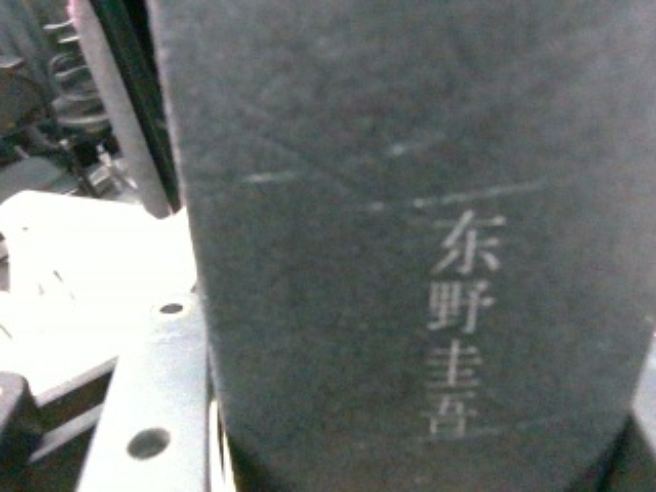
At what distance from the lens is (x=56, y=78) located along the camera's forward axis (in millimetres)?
1681

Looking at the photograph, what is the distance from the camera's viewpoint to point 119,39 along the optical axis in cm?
124.9

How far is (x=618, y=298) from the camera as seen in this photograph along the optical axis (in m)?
0.047

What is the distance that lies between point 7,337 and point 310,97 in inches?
14.16

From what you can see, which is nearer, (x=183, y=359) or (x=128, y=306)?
(x=183, y=359)

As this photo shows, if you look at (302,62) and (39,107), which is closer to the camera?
(302,62)

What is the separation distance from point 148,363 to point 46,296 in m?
0.319

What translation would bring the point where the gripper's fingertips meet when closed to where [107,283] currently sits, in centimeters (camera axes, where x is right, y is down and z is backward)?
(-17.3, 2.6, -21.6)

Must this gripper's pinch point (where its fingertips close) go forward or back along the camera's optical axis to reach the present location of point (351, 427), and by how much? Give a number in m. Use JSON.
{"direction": "back", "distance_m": 0.055}

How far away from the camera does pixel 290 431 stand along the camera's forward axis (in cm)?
5.7

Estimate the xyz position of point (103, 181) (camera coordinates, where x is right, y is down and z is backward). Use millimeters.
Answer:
(-1023, -295, -2048)

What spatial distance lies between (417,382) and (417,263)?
0.052 ft

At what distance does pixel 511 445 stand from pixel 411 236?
0.110ft

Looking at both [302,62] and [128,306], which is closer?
[302,62]

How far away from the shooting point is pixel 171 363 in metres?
0.069

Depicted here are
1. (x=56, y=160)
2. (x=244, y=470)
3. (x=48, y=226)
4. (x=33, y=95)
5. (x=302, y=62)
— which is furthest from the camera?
(x=56, y=160)

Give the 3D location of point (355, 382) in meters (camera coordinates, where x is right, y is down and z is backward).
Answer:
(0.003, 0.016, -0.052)

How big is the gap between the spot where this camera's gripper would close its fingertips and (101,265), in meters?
0.263

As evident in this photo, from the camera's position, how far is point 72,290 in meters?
0.351

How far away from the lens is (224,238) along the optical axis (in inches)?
1.81

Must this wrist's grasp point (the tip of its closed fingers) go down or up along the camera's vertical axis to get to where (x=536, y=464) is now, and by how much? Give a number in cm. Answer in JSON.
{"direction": "down", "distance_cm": 2.7}

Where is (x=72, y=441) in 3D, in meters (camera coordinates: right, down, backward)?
(-0.037, 0.028, -0.064)

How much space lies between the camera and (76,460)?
0.065 metres

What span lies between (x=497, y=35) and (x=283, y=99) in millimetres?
19

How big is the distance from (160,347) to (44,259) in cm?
30.1

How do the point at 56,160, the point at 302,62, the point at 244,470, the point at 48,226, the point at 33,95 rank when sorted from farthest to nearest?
the point at 56,160, the point at 33,95, the point at 48,226, the point at 244,470, the point at 302,62

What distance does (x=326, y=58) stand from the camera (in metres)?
0.038
